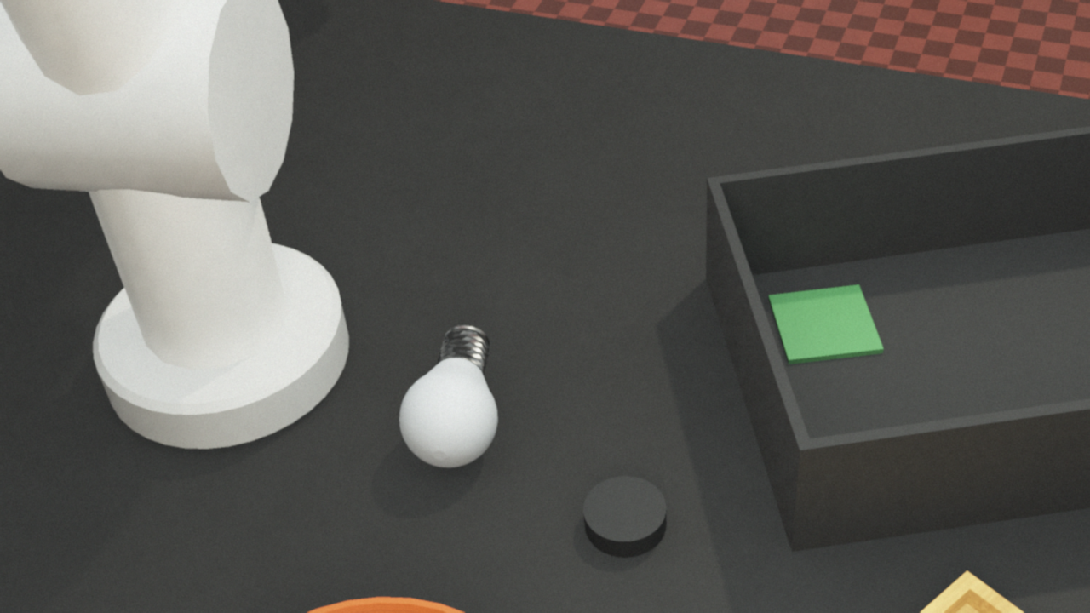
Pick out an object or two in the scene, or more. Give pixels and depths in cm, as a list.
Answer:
- bulb (451, 403): 70.8 cm

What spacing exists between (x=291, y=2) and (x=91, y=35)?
1.652ft

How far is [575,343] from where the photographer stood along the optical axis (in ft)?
2.626

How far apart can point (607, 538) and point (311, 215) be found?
32.7 centimetres

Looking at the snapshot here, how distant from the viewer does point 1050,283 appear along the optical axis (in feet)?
2.641

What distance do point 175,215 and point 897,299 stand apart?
0.398m

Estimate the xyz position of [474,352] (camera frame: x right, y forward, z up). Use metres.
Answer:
(-0.037, 0.752, -0.024)

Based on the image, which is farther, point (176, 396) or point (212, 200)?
point (176, 396)

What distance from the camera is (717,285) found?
2.609ft

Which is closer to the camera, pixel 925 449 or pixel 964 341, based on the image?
pixel 925 449

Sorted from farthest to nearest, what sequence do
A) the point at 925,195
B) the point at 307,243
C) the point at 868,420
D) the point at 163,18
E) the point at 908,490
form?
the point at 307,243
the point at 925,195
the point at 868,420
the point at 908,490
the point at 163,18

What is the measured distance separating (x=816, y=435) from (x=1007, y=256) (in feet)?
0.599

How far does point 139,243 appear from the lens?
2.291 ft

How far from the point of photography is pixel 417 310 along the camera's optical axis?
0.830 meters

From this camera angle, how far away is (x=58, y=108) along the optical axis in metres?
0.634

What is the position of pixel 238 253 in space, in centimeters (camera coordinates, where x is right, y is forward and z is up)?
(-15.5, 72.1, 2.7)

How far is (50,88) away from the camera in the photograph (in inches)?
24.92

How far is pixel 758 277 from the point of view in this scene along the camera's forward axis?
82.5cm
